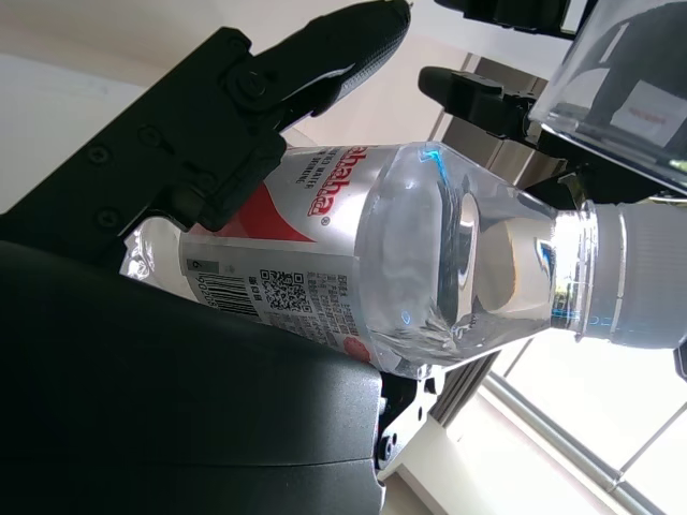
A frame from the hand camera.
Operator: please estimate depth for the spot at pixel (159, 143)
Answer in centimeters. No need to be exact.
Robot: 7 cm.
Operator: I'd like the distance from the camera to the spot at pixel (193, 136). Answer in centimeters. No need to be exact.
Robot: 8 cm.
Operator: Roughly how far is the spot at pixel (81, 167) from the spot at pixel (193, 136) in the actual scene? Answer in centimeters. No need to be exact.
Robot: 2 cm.
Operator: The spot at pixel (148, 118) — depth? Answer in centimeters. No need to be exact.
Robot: 7 cm.
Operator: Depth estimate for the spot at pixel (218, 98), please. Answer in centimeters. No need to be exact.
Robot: 8 cm.
